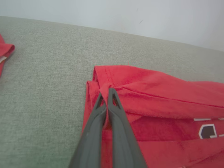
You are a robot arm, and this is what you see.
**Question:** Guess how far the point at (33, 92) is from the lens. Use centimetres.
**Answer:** About 12.2 cm

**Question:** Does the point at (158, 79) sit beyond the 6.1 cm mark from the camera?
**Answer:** Yes

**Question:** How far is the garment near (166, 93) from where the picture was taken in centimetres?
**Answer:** About 14.2 cm

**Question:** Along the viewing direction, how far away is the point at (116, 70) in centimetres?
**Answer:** About 15.9 cm

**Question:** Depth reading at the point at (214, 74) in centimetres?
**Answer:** About 27.1 cm

